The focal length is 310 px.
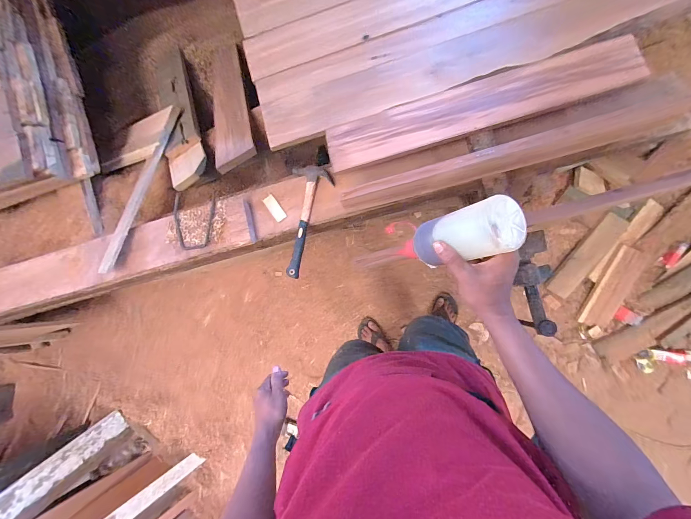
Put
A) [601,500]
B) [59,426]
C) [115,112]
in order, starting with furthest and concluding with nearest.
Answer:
[59,426], [115,112], [601,500]

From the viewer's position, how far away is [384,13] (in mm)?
719

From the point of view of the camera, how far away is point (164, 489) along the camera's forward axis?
4.524 ft

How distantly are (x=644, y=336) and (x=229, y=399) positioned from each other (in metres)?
1.961

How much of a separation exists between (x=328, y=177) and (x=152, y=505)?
5.470 ft

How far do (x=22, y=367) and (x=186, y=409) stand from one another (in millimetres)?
979

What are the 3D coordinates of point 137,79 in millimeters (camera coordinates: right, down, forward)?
(-838, -725, 1233)

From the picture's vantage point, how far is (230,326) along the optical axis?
1.606 metres

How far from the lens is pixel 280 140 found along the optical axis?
29.38 inches

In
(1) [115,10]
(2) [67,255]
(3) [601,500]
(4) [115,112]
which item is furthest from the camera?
(1) [115,10]

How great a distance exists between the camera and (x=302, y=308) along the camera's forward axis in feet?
4.980

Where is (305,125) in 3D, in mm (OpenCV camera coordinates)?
(-98, -328, 750)

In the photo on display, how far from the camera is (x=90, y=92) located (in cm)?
102.9

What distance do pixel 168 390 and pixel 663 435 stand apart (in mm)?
2404

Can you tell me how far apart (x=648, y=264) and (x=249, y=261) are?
1.854 m

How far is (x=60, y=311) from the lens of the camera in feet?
5.394

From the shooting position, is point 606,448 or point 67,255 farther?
point 67,255

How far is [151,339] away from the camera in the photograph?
169.3 centimetres

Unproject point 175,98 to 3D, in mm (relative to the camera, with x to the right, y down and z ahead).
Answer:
(-597, -563, 1072)

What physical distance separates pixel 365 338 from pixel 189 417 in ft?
3.330

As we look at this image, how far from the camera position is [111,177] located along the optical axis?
100.8 centimetres

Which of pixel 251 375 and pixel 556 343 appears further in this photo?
pixel 251 375

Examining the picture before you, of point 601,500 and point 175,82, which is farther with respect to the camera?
point 175,82
